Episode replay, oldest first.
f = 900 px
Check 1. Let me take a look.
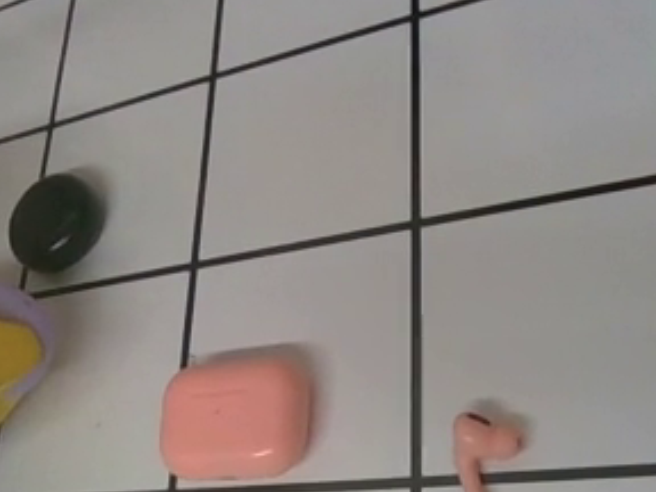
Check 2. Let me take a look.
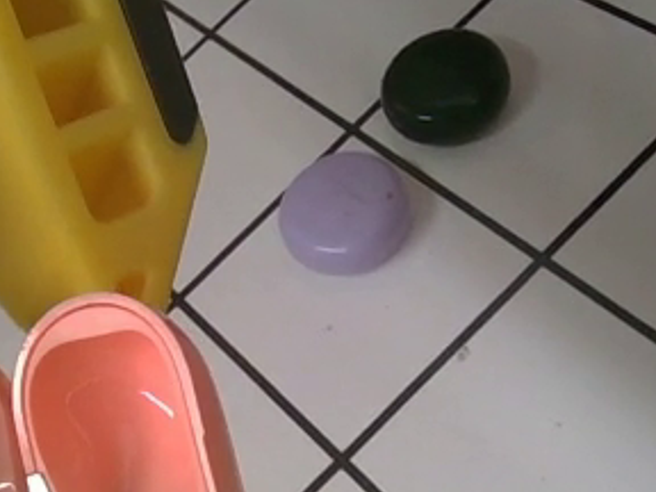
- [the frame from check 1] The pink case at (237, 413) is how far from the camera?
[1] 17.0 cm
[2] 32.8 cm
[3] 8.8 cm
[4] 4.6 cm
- [2] 32.8 cm
